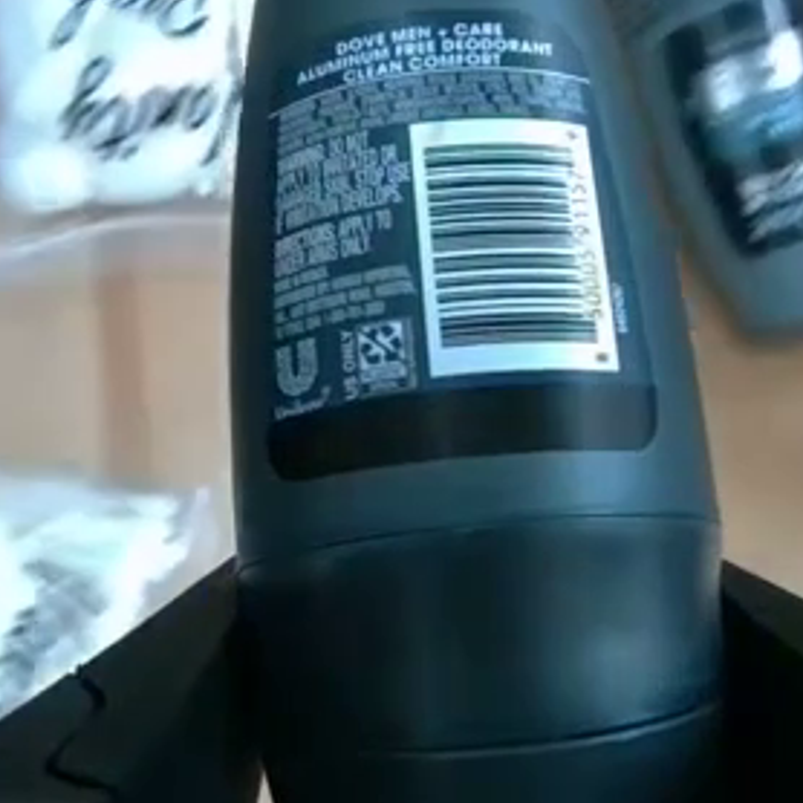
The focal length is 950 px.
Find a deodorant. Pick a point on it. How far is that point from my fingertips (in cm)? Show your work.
Where the fingertips would meet: at (492, 608), depth: about 10.9 cm
Deodorant: at (478, 515), depth: about 7.4 cm
Forward = object depth - fingertip depth = 7.4 - 10.9 = -3.5 cm
Right of the fingertips: about -0.5 cm
Down from the fingertips: about -1.3 cm
Total distance = sqrt(forward^2 + right^2 + down^2) = sqrt((-3.5)^2 + (-0.5)^2 + (-1.3)^2) = 3.8 cm
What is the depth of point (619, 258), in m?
0.082
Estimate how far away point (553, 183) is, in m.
0.081
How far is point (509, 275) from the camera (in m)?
0.078
